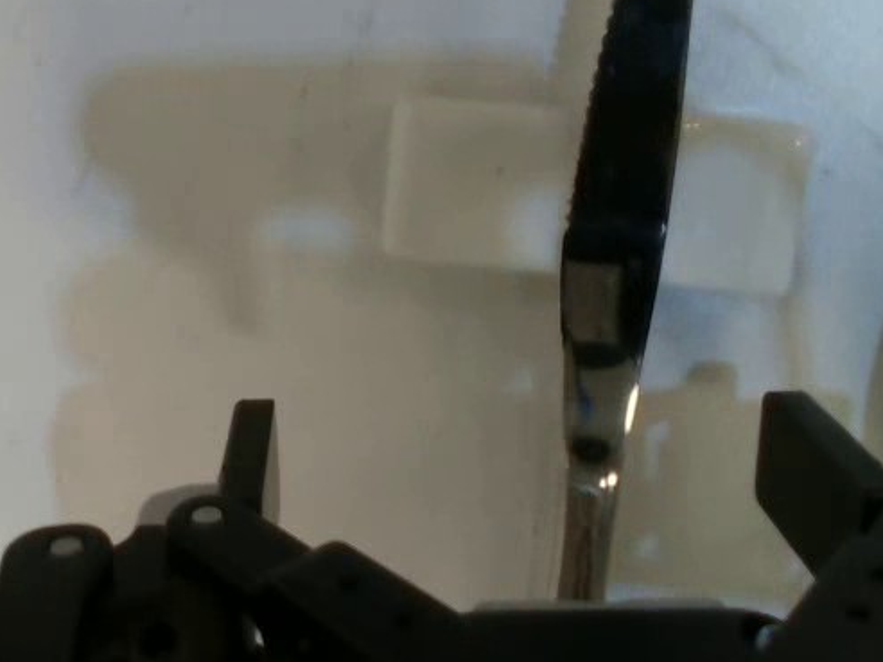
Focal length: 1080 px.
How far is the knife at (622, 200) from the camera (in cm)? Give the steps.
Real size ≈ 1.7 cm
Opposite edges: (572, 193), (670, 208)
Size in pixels = √((670 − 572)² + (208 − 193)²) = 99 px
Depth = focal length × real size ÷ size in pixels = 1080 × 1.7 ÷ 99 = 18.5 cm
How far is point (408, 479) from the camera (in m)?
0.231
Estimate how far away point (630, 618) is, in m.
0.101
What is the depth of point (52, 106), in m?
0.233
